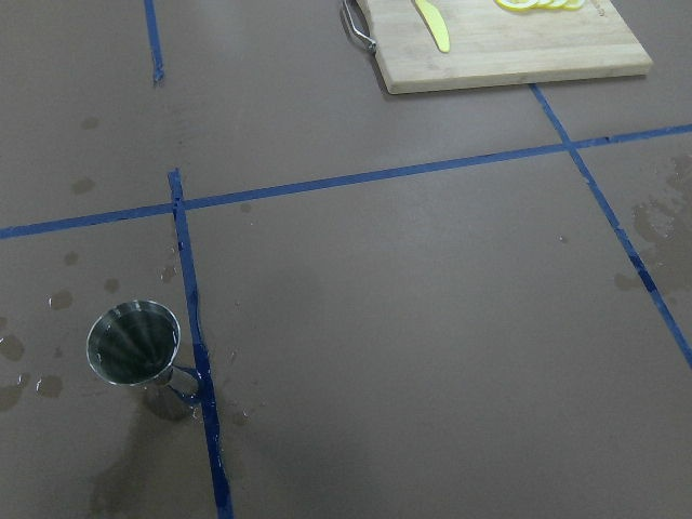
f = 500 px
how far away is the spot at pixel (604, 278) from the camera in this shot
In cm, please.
46.0 centimetres

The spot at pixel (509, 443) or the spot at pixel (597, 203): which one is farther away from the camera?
the spot at pixel (597, 203)

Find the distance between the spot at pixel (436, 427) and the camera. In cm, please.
37.9 centimetres

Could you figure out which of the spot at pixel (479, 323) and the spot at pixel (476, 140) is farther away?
the spot at pixel (476, 140)

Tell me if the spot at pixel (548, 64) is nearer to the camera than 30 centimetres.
no

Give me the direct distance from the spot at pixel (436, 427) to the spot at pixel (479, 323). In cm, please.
9.6 centimetres

